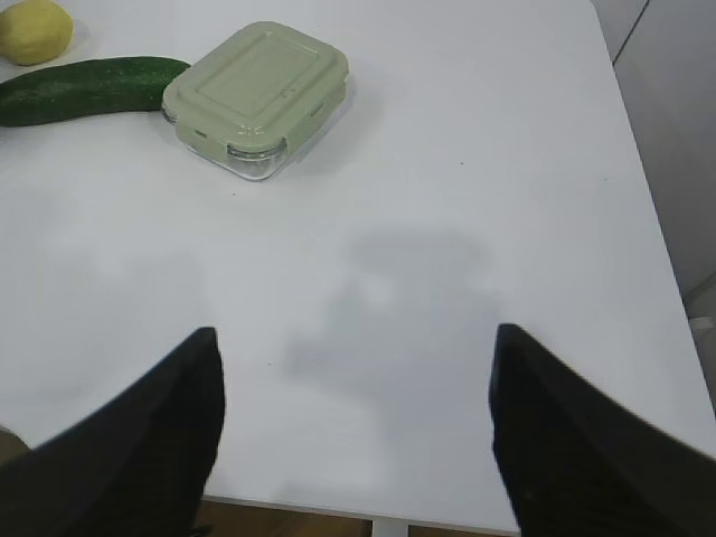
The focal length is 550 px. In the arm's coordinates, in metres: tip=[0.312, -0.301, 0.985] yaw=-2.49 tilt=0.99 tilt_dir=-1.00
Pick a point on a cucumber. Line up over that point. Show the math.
Cucumber: at (115, 84)
Spot straight below the gripper: (301, 507)
Error right in the image ≈ -0.158 m
Error up in the image ≈ 0.308 m
Image right, in the arm's axes = (cos(yaw), sin(yaw)) = (cos(-2.49), sin(-2.49)) = (-0.795, -0.606)
Image up, in the arm's axes = (-sin(yaw), cos(yaw)) = (0.606, -0.795)
Move = error right × image right + error up × image up = -0.158 × (-0.795, -0.606) + 0.308 × (0.606, -0.795) = (0.312, -0.149) m
New position = tip + move = (0.312, -0.301) + (0.312, -0.149) = (0.624, -0.450) m
Length of the move = √(0.312² + (-0.149)²) = 0.346 m
Lined up before the move (within 0.02 m)? 0.346 ≥ 0.02, so no
